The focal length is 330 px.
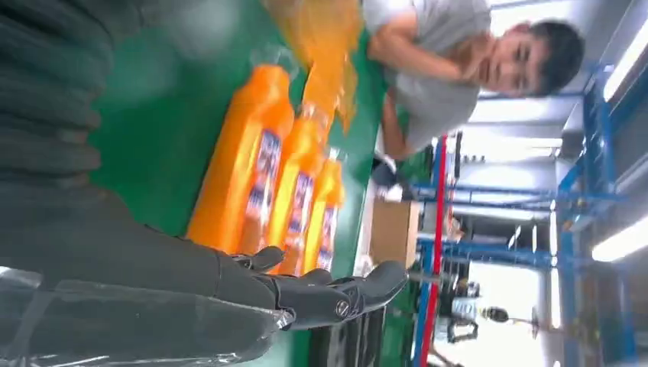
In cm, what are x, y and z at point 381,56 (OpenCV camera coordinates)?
(14.8, -33.4, 85.3)

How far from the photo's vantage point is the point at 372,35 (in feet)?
2.813

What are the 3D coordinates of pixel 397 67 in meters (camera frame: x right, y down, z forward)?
(0.194, -0.312, 0.870)

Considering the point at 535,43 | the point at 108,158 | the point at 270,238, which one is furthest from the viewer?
the point at 535,43

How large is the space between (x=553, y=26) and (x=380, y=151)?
51.2 cm

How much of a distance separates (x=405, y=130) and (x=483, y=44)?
338 millimetres

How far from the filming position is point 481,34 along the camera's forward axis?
836 millimetres

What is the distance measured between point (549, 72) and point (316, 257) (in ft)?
2.185

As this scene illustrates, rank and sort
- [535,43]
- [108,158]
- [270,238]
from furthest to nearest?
[535,43] → [270,238] → [108,158]

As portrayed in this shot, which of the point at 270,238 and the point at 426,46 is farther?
the point at 426,46

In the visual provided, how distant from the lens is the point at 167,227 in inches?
13.04

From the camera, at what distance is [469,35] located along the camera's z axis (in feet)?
2.784

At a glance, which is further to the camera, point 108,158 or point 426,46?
point 426,46

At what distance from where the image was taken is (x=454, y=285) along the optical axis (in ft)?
9.863

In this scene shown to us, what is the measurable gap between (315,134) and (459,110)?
62.6 centimetres

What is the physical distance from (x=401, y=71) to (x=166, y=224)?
0.745m

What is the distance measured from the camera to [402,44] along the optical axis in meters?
0.833

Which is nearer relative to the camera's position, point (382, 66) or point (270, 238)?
point (270, 238)

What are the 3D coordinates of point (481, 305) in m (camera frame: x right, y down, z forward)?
(1.385, 1.051, 2.889)

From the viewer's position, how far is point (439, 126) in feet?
3.293

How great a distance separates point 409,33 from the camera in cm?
86.0

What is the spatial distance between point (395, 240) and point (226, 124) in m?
0.714

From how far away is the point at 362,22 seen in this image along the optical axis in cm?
80.9
